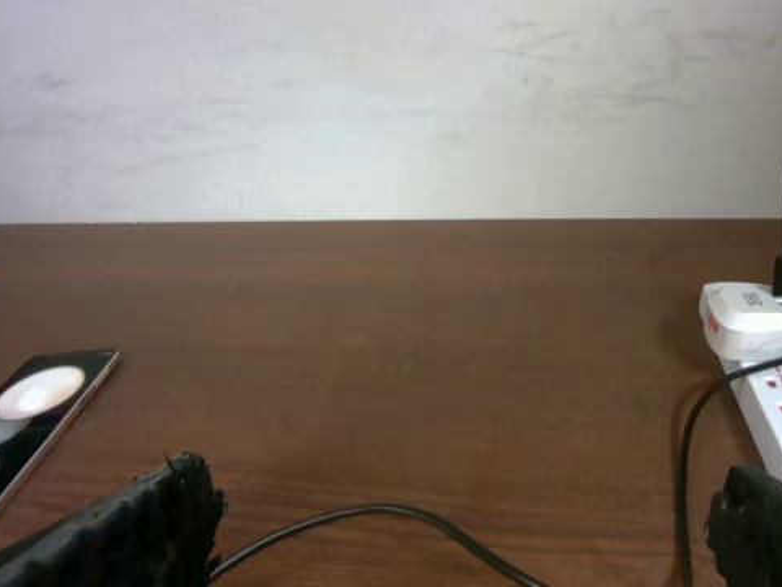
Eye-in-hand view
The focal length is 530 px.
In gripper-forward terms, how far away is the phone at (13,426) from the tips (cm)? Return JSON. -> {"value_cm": 21.0}
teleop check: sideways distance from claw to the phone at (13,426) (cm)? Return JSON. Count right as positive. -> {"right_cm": -31.1}
